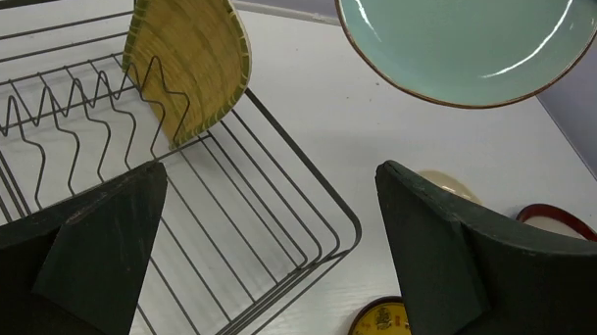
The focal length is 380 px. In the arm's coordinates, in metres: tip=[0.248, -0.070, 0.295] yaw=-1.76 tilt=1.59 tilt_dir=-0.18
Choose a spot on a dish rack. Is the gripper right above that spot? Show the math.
Dish rack: at (256, 225)
Going straight down, the gripper lands at: (188, 329)
Error right in the picture ≈ 0.060 m
Error up in the picture ≈ 0.113 m
Picture right, in the arm's axes = (cos(yaw), sin(yaw)) = (cos(-1.76), sin(-1.76)) = (-0.188, -0.982)
Picture up, in the arm's axes = (-sin(yaw), cos(yaw)) = (0.982, -0.188)
Move = error right * picture right + error up * picture up = 0.060 * (-0.188, -0.982) + 0.113 * (0.982, -0.188) = (0.100, -0.080) m
Goal = tip + move = (0.248, -0.070) + (0.100, -0.080) = (0.348, -0.150) m
Distance to move = sqrt(0.100^2 + (-0.080)^2) = 0.128 m
Lined up (within 0.02 m)? 0.128 >= 0.02, so no
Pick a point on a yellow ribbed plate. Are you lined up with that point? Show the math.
Yellow ribbed plate: at (186, 23)
Going straight down, the gripper lands at: (188, 329)
Error right in the picture ≈ -0.060 m
Error up in the picture ≈ 0.255 m
Picture right, in the arm's axes = (cos(yaw), sin(yaw)) = (cos(-1.76), sin(-1.76)) = (-0.188, -0.982)
Picture up, in the arm's axes = (-sin(yaw), cos(yaw)) = (0.982, -0.188)
Move = error right * picture right + error up * picture up = -0.060 * (-0.188, -0.982) + 0.255 * (0.982, -0.188) = (0.262, 0.011) m
Goal = tip + move = (0.248, -0.070) + (0.262, 0.011) = (0.510, -0.059) m
Distance to move = sqrt(0.262^2 + 0.011^2) = 0.262 m
Lined up (within 0.02 m)? 0.262 >= 0.02, so no
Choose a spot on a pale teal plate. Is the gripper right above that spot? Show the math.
Pale teal plate: at (456, 3)
Going straight down, the gripper lands at: (188, 329)
Error right in the picture ≈ 0.143 m
Error up in the picture ≈ 0.178 m
Picture right, in the arm's axes = (cos(yaw), sin(yaw)) = (cos(-1.76), sin(-1.76)) = (-0.188, -0.982)
Picture up, in the arm's axes = (-sin(yaw), cos(yaw)) = (0.982, -0.188)
Move = error right * picture right + error up * picture up = 0.143 * (-0.188, -0.982) + 0.178 * (0.982, -0.188) = (0.148, -0.174) m
Goal = tip + move = (0.248, -0.070) + (0.148, -0.174) = (0.396, -0.244) m
Distance to move = sqrt(0.148^2 + (-0.174)^2) = 0.228 m
Lined up (within 0.02 m)? 0.228 >= 0.02, so no
